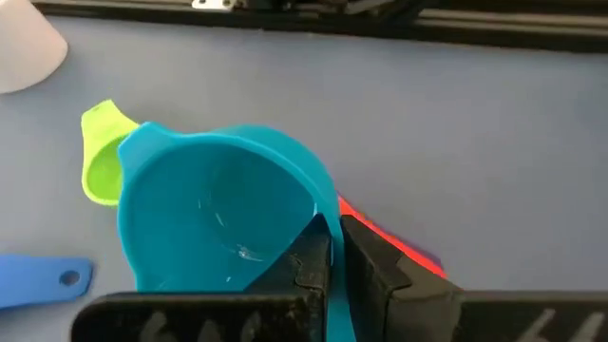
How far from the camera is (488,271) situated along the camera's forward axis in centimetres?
19.6

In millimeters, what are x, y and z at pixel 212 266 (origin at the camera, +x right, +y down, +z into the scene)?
(-40, 39, 130)

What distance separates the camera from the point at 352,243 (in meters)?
0.082

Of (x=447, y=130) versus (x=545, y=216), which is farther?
(x=447, y=130)

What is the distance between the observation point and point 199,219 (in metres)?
0.133

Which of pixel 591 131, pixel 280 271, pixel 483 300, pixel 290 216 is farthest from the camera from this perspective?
pixel 591 131

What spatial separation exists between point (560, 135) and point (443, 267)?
0.149 m

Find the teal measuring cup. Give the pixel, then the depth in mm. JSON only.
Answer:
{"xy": [214, 214], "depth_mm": 138}

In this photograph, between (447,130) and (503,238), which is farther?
(447,130)

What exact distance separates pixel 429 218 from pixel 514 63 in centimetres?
18.1

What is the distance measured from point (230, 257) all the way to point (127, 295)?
0.341ft

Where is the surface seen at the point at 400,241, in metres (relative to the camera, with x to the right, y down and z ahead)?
(0.064, 0.047, 0.211)

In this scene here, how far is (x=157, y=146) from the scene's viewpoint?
3.80 inches

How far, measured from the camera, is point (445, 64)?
0.950 feet

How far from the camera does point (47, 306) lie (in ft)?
0.698

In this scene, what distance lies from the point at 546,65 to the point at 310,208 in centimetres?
28.4

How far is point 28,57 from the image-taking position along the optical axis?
319 millimetres

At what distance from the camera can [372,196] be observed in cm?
23.0
